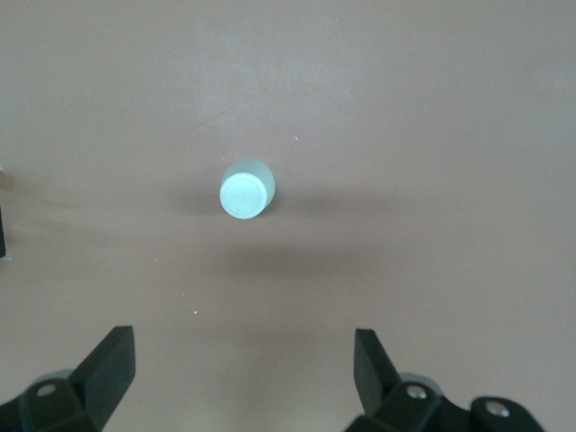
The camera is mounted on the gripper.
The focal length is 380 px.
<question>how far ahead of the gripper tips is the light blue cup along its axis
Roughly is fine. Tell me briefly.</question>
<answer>289 mm in the pointing direction.</answer>
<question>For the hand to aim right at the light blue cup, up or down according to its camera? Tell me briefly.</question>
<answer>Direction: up.</answer>
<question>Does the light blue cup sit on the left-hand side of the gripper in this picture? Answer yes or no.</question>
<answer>yes</answer>
